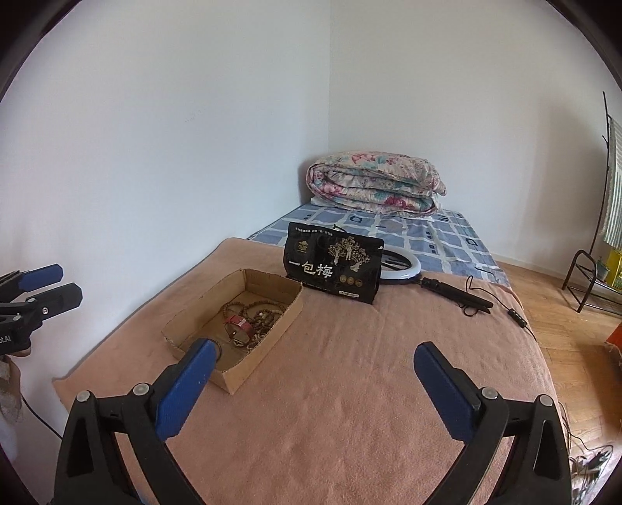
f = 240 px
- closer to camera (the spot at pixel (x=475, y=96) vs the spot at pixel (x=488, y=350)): the spot at pixel (x=488, y=350)
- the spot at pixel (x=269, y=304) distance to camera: 52.1 cm
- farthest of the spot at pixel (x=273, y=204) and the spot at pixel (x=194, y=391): the spot at pixel (x=273, y=204)
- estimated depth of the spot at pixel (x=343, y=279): 54.6 cm
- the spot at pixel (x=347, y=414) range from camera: 30.4 cm
